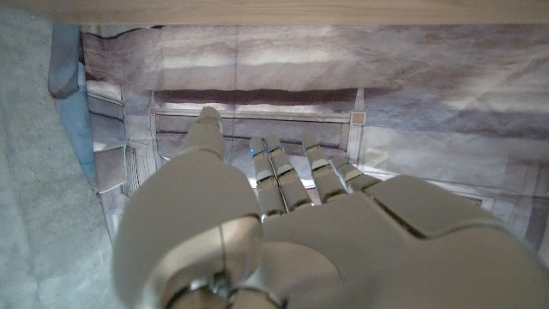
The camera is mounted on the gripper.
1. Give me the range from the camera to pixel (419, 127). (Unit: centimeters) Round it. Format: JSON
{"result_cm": 38}
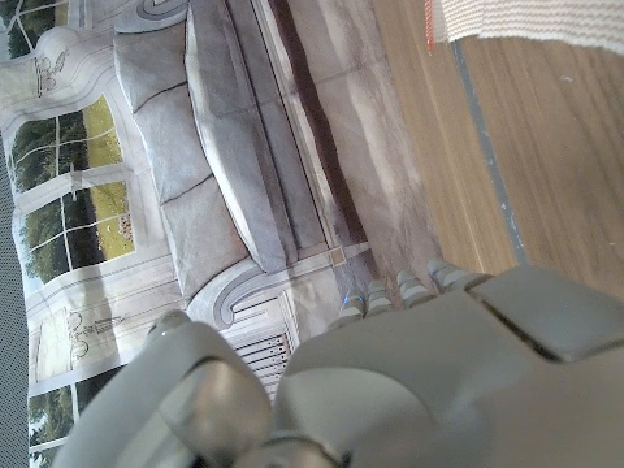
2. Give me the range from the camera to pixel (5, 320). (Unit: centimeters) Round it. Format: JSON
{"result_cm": 115}
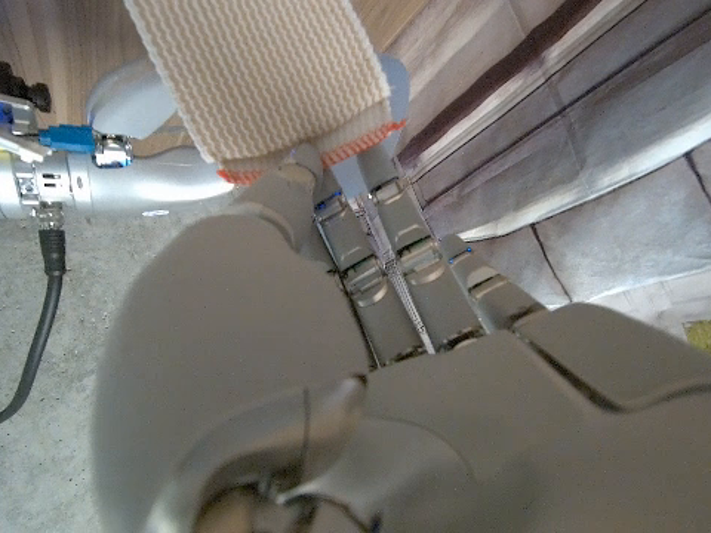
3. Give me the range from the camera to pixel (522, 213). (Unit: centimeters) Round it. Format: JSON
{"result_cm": 55}
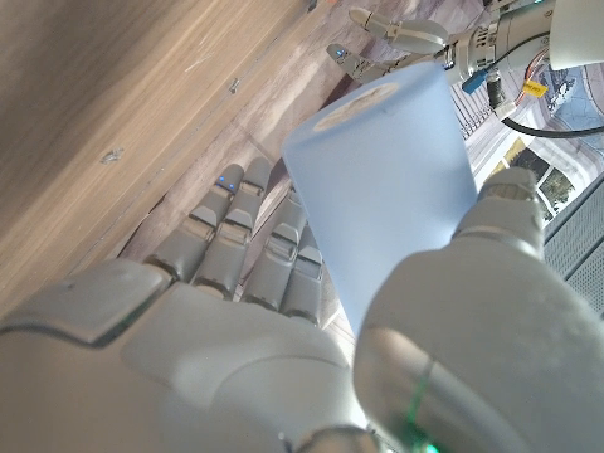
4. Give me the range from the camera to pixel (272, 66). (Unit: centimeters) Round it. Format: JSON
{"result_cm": 59}
